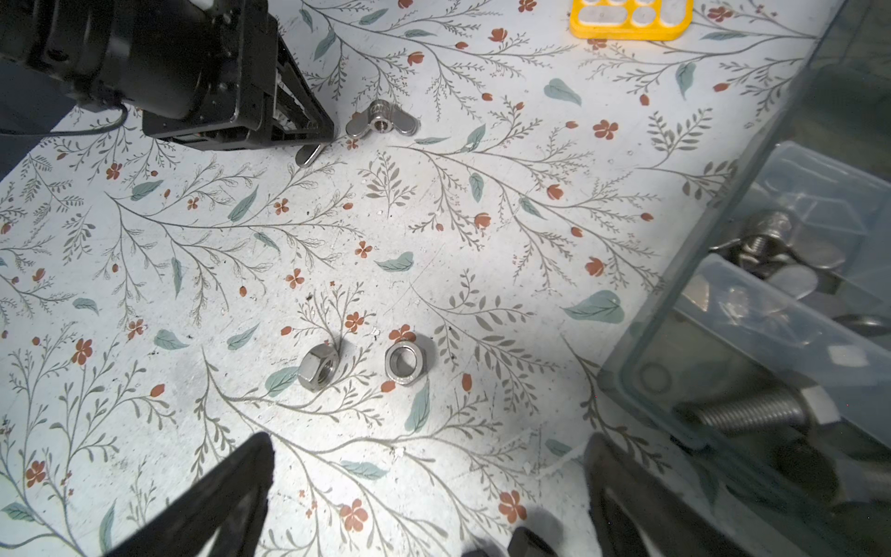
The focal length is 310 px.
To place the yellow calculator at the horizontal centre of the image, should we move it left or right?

left

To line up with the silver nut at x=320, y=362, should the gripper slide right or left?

left

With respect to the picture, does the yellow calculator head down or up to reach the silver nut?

down

